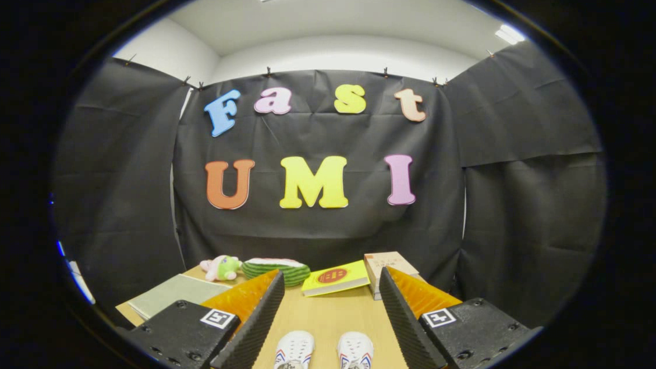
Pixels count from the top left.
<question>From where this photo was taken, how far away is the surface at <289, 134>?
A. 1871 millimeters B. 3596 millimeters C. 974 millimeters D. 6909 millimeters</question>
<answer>C</answer>
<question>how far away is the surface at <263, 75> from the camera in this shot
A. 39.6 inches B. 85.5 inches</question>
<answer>A</answer>
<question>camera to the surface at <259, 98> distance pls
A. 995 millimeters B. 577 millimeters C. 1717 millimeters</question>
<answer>A</answer>
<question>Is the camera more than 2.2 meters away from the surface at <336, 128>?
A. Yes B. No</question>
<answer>B</answer>
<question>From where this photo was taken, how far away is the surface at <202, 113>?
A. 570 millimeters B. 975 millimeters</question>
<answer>B</answer>
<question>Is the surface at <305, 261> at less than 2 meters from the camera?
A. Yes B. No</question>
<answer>A</answer>
